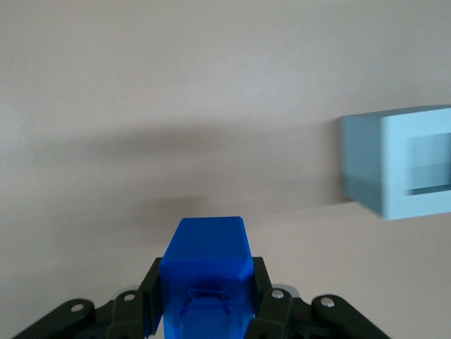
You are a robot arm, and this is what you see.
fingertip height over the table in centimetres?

15.8cm

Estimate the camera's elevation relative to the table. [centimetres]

30.0cm

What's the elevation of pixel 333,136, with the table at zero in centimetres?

0.0cm

